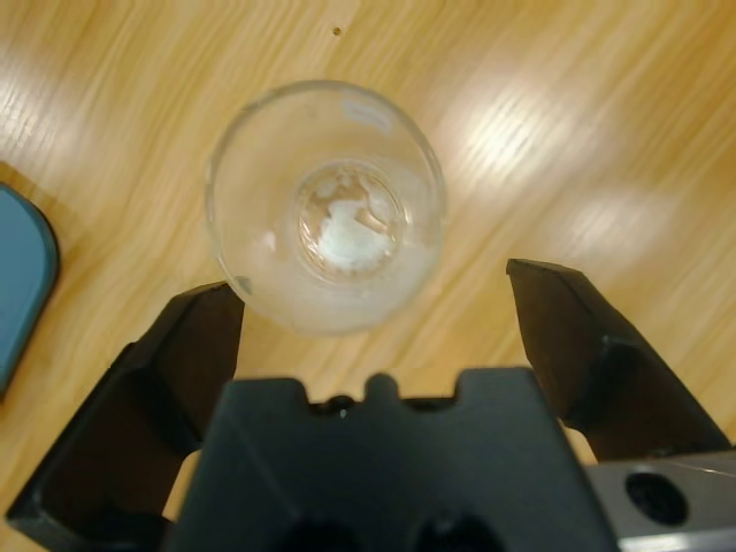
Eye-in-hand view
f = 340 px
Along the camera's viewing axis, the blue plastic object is 18.2 centimetres out.
